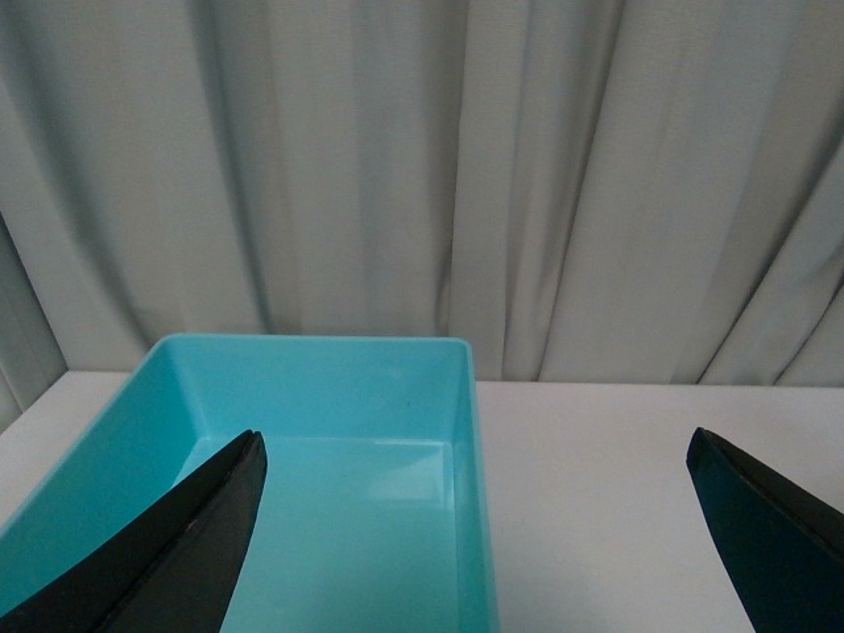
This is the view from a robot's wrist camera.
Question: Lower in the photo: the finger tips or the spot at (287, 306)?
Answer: the finger tips

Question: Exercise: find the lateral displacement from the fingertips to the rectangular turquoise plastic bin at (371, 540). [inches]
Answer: 1.8 to the left

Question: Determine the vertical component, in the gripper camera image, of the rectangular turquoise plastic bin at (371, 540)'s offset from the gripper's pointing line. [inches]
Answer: 9.9 down

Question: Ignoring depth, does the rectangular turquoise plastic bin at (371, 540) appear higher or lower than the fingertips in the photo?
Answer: lower

